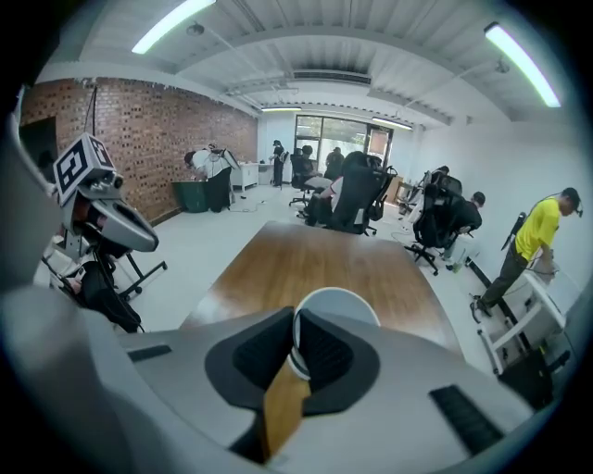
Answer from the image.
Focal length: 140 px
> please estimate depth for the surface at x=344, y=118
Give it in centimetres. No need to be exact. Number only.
378
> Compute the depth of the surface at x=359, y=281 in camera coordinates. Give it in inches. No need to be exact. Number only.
13
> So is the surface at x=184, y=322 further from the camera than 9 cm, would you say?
Yes.
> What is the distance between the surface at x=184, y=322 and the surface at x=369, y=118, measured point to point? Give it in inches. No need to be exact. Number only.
226
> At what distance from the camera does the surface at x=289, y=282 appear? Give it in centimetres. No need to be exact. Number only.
33
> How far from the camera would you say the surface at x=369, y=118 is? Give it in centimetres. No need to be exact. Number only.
347
